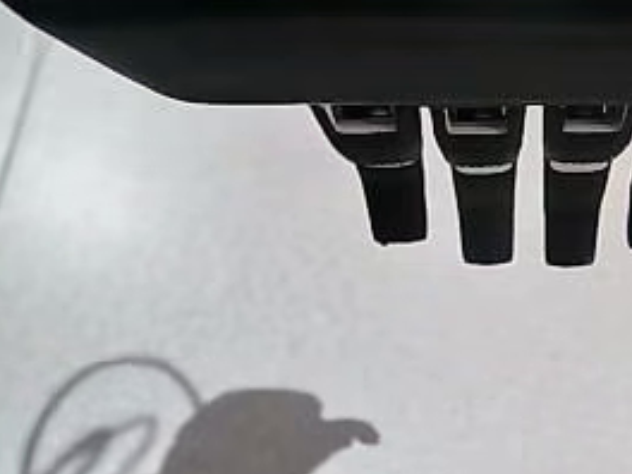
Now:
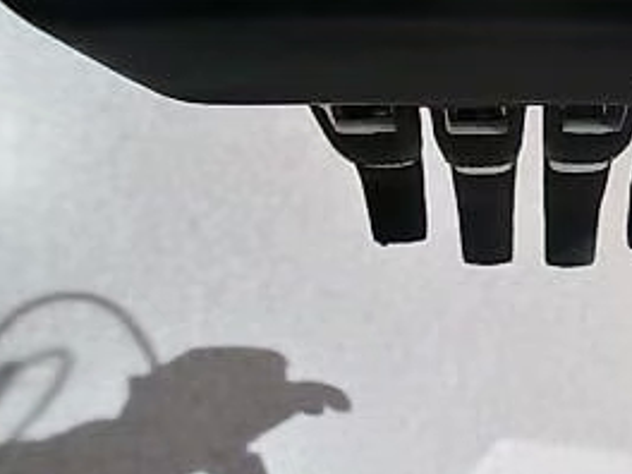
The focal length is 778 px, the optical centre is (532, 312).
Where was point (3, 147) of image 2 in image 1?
[120, 194]
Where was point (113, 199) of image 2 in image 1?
[211, 249]
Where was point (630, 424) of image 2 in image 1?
out of view
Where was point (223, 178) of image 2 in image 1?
[314, 236]
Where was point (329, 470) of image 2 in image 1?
out of view
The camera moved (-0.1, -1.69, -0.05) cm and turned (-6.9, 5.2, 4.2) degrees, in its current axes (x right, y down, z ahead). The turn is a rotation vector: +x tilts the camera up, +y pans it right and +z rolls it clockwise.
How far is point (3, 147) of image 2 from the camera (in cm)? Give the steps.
Match in image 1: (120, 194)
Lens distortion: small
Without the rotation = (120, 194) rotated by (6.9, -5.2, -4.2) degrees = (1, 122)
Shift in y = 122 − 147 = -25 px
Pixels from centre = 122 − 312 = -190 px
Depth = (focal length × move down − pixels from centre × move ahead) ÷ shift = (778 × (-1.69) − (-190) × (-0.05)) ÷ (-25) = (-1314.82 − 9.5) ÷ (-25) = -1324.32 ÷ (-25) = 53.0 cm
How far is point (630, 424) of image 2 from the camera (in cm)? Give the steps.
Match in image 1: out of view, so can't triangulate
Estimated depth ≈ 72.3 cm
